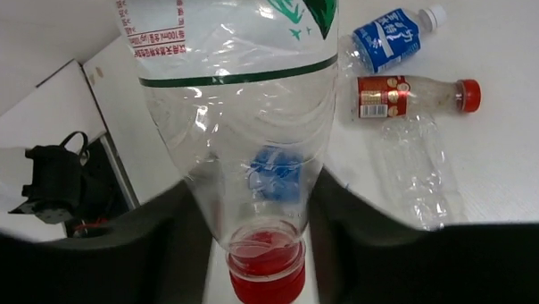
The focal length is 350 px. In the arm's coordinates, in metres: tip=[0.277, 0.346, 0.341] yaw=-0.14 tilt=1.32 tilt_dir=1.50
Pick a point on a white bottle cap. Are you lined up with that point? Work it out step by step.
White bottle cap: pixel (435, 12)
Going straight down, the gripper lands at: (262, 164)
Offset right in the image ≈ 0.148 m
Offset up in the image ≈ 0.266 m
Image right, in the arm's axes = (cos(yaw), sin(yaw)) = (cos(-0.14), sin(-0.14)) = (0.990, -0.140)
Image up, in the arm's axes = (-sin(yaw), cos(yaw)) = (0.140, 0.990)
Move = offset right × image right + offset up × image up = 0.148 × (0.990, -0.140) + 0.266 × (0.140, 0.990) = (0.184, 0.243) m
Target = tip + move = (0.277, 0.346) + (0.184, 0.243) = (0.461, 0.589) m
Length of the move = √(0.184² + 0.243²) = 0.305 m
Lined up (within 0.02 m)? 0.305 ≥ 0.02, so no
